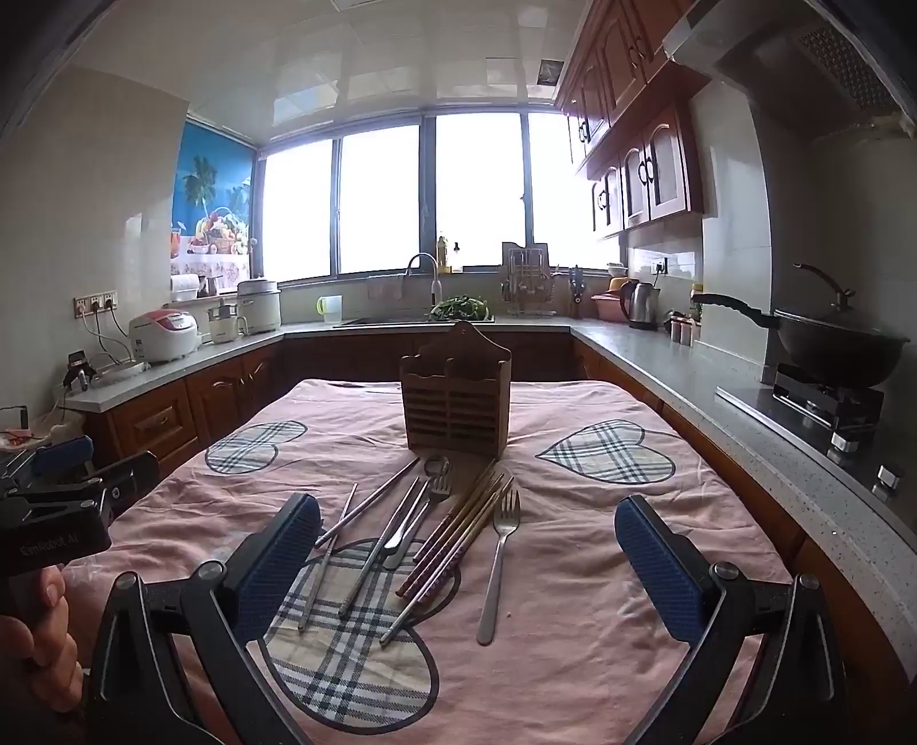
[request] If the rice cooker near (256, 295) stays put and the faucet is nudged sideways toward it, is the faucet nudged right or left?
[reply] Left.
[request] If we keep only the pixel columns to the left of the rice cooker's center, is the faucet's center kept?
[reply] No.
